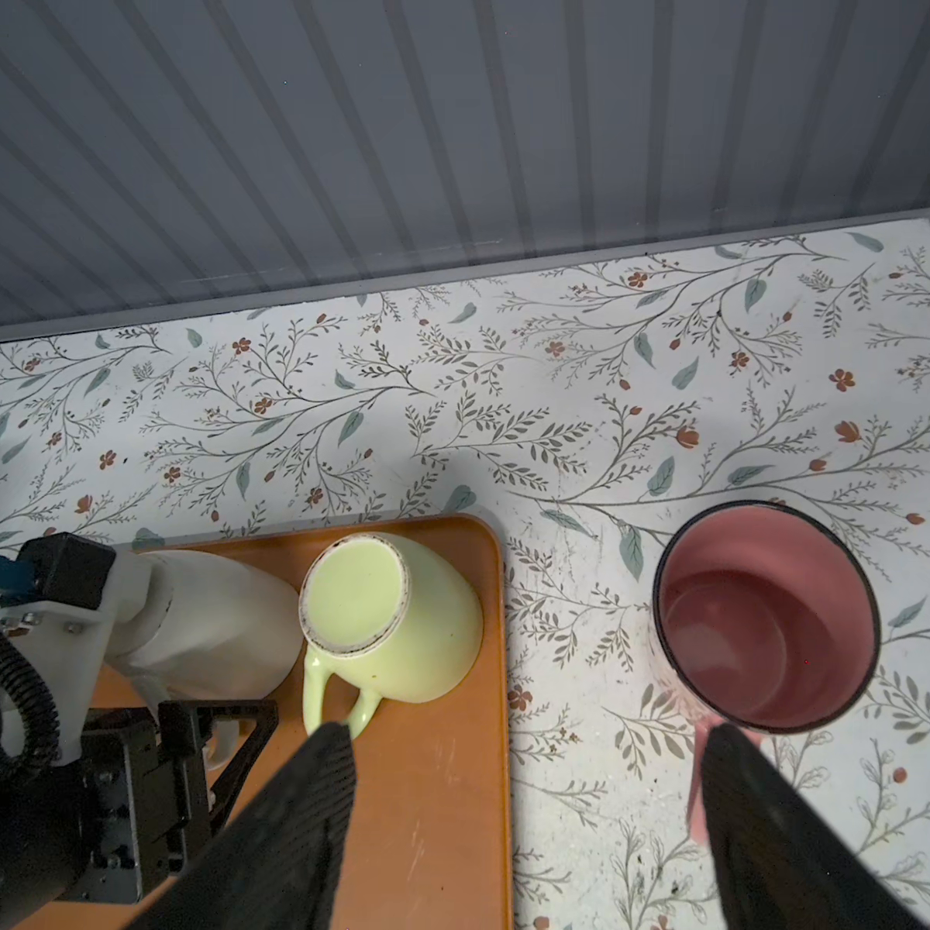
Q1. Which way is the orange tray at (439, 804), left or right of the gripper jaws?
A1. left

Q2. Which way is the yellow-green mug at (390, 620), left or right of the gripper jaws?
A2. left

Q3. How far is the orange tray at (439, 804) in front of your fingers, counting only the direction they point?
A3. 12.2 cm

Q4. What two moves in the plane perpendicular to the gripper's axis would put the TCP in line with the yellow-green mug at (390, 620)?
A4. left 6.9 cm, down 8.6 cm

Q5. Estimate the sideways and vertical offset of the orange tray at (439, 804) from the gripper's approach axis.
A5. left 5.5 cm, down 21.3 cm

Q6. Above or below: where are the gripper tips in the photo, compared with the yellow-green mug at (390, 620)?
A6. below

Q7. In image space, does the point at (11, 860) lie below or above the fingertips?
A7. below

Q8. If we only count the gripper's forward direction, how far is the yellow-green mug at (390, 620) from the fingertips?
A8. 12.5 cm

